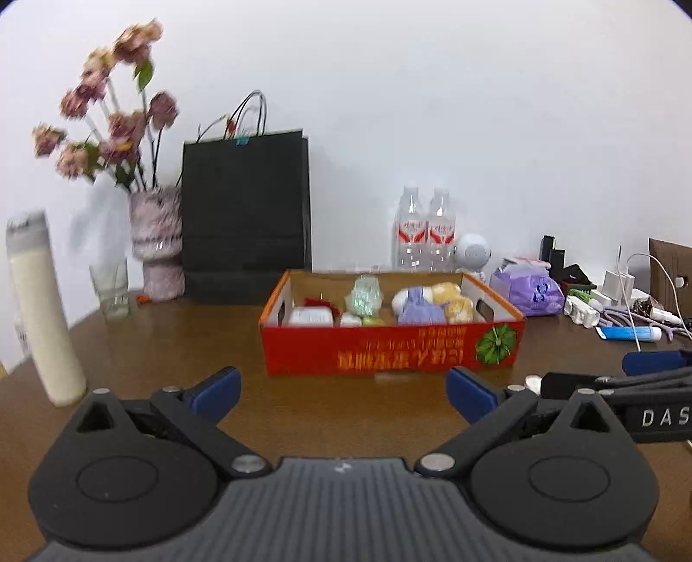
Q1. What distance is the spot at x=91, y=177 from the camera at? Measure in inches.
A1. 18.6 inches

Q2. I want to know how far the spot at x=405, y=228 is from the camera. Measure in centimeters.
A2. 64.1 centimeters

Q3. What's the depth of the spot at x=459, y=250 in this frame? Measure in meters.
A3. 0.652 meters

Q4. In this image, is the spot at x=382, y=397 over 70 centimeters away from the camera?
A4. No

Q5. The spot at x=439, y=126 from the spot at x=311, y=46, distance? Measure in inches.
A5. 13.3 inches

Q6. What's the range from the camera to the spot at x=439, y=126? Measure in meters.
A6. 0.623 meters

